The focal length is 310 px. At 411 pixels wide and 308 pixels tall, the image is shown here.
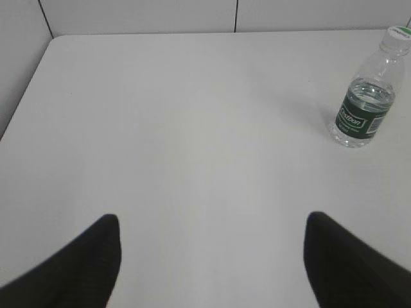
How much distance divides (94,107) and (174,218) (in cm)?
25.6

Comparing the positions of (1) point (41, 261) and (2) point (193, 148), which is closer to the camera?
(1) point (41, 261)

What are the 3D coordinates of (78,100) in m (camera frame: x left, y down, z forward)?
(0.218, -0.074, 0.545)

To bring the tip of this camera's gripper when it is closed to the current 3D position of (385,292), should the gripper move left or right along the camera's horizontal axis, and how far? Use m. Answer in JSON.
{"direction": "right", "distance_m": 0.037}

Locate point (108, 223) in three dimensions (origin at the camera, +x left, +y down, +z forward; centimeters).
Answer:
(3.3, 2.7, 10.8)

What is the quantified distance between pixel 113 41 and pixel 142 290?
20.55 inches

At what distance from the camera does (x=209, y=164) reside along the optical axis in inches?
17.85

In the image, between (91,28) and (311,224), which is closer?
(311,224)

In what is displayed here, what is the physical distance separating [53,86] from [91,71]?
7.3 centimetres

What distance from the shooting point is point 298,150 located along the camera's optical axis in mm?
474

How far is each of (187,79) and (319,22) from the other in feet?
1.130

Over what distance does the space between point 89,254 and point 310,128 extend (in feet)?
1.520

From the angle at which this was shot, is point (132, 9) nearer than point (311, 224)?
No

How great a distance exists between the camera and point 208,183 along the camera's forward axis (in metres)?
0.431

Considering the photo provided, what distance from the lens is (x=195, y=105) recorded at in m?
0.539

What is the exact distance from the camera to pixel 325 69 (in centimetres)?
61.9

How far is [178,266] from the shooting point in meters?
0.354

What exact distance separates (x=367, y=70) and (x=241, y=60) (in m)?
0.264

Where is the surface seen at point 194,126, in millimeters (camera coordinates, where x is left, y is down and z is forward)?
(18, -28, 507)

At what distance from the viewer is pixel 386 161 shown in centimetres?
46.1

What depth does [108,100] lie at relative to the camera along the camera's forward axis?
1.789 feet

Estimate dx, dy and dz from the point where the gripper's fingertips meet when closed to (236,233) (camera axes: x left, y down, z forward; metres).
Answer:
(-0.035, 0.073, 0.262)

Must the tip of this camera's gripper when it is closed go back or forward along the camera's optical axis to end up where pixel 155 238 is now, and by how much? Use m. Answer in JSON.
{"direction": "forward", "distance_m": 0.256}

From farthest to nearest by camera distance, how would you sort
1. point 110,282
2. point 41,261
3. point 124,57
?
1. point 124,57
2. point 41,261
3. point 110,282

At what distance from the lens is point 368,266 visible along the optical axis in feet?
0.267

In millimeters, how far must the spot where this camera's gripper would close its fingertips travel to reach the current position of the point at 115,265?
36

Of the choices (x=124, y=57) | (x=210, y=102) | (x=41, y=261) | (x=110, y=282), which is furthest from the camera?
(x=124, y=57)
